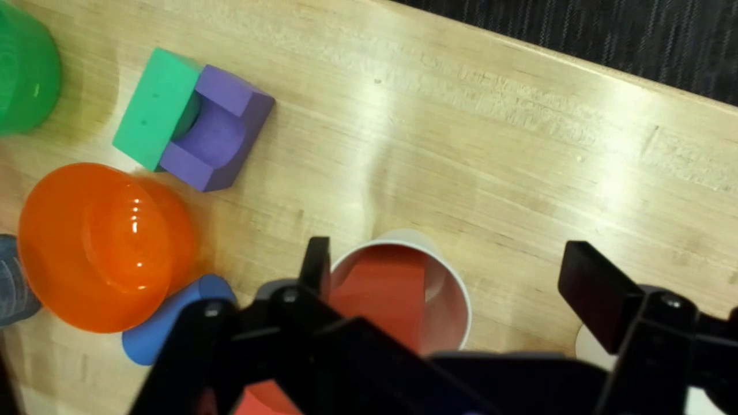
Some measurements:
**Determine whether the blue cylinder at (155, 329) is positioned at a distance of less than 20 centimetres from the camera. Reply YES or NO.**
NO

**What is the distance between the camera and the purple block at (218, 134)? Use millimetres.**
294 millimetres

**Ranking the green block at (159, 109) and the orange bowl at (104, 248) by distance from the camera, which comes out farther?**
the orange bowl

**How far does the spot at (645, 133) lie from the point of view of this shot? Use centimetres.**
27.0 centimetres

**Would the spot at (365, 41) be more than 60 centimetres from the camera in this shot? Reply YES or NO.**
NO

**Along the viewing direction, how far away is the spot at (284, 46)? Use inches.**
11.8 inches

